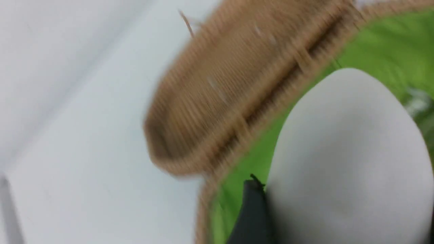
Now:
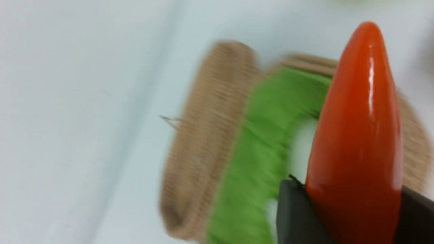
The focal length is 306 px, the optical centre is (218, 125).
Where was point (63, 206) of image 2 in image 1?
[17, 85]
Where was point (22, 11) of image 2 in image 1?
out of view
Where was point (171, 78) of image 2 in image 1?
out of view
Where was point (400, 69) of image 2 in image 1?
out of view
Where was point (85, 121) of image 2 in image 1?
out of view
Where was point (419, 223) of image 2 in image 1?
on the gripper
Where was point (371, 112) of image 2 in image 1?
moved
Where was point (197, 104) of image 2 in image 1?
[231, 18]
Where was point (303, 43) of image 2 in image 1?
out of view
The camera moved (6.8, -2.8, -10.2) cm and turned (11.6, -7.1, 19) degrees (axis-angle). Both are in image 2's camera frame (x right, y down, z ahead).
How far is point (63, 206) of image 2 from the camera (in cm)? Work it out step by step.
In image 1: (17, 85)
Lens distortion: small
With the camera's turn undone = (17, 85) rotated by (-11.6, 7.1, -19) degrees = (72, 205)
Parallax in x = 72 − 63 = 9 px, too small to triangulate
Depth by eye ≈ 65.0 cm
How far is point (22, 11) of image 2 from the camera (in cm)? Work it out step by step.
In image 1: out of view, so can't triangulate
Depth by eye ≈ 44.2 cm
